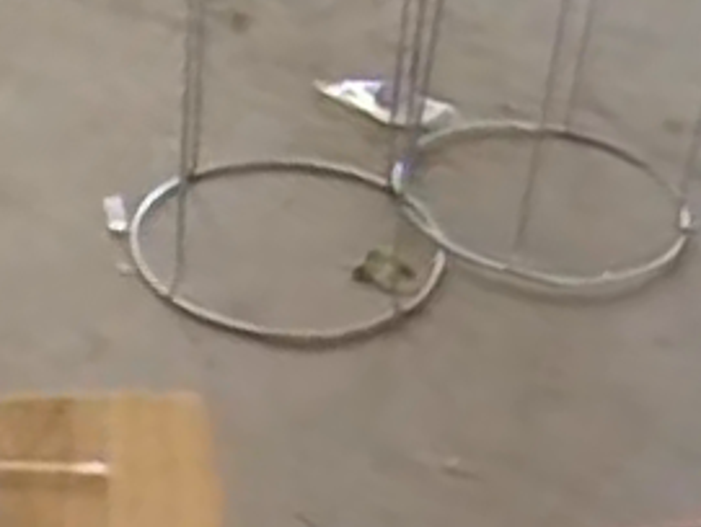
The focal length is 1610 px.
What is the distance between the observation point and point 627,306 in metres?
1.880

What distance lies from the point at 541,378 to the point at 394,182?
39.5cm

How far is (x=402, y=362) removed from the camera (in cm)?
172.1

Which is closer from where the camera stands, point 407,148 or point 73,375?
point 73,375

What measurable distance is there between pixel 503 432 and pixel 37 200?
0.695m

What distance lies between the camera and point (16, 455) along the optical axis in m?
0.752

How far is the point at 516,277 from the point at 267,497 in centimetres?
49.6

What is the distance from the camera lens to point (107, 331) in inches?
67.50

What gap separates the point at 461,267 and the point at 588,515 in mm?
415

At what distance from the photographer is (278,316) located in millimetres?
1773

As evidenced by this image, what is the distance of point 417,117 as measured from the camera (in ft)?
7.345

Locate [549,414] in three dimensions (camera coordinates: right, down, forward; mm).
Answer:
(205, 156, 1671)

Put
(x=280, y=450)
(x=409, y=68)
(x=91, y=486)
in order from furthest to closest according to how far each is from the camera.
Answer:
(x=409, y=68) → (x=280, y=450) → (x=91, y=486)

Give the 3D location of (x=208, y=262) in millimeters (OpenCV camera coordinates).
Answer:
(-163, -1, 1843)

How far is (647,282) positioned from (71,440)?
1.276m

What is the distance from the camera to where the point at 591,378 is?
1717mm

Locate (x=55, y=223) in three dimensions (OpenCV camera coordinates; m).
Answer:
(-0.363, -0.049, 1.971)

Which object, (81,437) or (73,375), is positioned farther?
(73,375)

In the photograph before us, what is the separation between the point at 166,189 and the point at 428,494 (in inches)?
21.36

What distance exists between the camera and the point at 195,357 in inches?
66.73

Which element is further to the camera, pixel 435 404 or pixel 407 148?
pixel 407 148

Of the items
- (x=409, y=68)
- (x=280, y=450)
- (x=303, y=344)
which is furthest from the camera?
(x=409, y=68)

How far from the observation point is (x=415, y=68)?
2247mm
